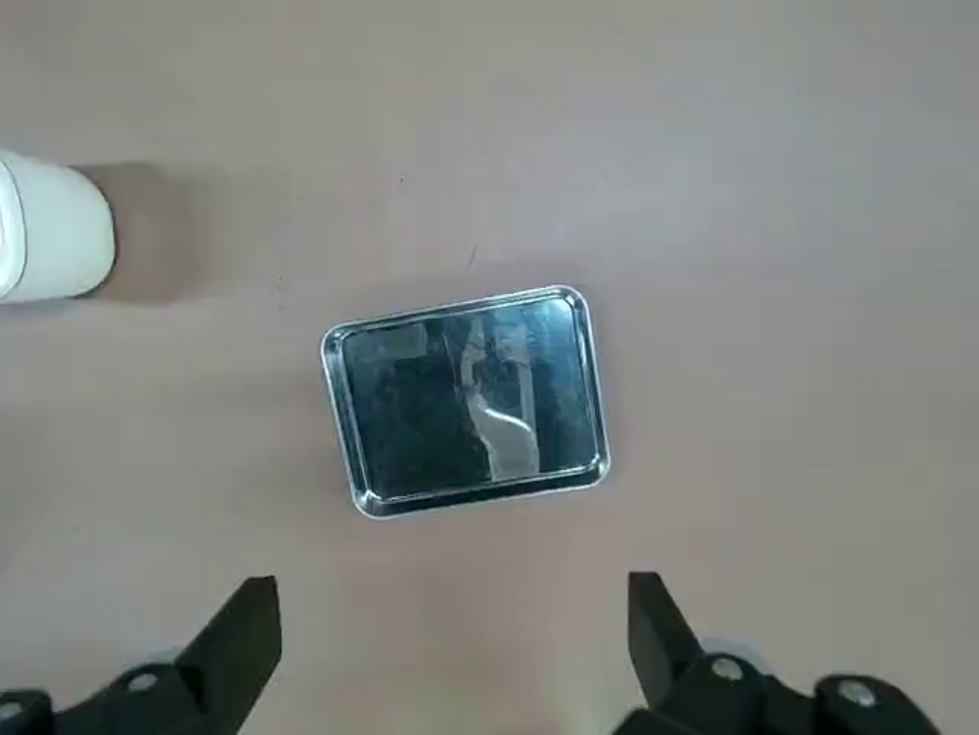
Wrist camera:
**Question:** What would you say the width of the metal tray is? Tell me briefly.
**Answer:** 26.6 cm or so.

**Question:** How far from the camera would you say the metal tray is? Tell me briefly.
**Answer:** 59.8 cm or so.

